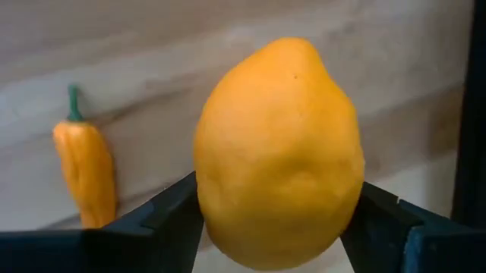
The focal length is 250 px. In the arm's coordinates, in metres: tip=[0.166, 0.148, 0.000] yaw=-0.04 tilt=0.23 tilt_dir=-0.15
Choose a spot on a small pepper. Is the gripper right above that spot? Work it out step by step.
Small pepper: pixel (86, 161)
Spot straight below the gripper: (271, 179)
Gap right in the picture: about -0.071 m
Gap up in the picture: about 0.016 m
Picture right, in the arm's axes = (cos(yaw), sin(yaw)) = (cos(-0.04), sin(-0.04)) = (0.999, -0.040)
Picture up, in the arm's axes = (-sin(yaw), cos(yaw)) = (0.040, 0.999)
Move = gap right * picture right + gap up * picture up = -0.071 * (0.999, -0.040) + 0.016 * (0.040, 0.999) = (-0.070, 0.019) m
New position = tip + move = (0.166, 0.148) + (-0.070, 0.019) = (0.096, 0.167) m
Distance to move = sqrt((-0.070)^2 + 0.019^2) = 0.073 m
Lined up (within 0.02 m)? 0.073 >= 0.02, so no
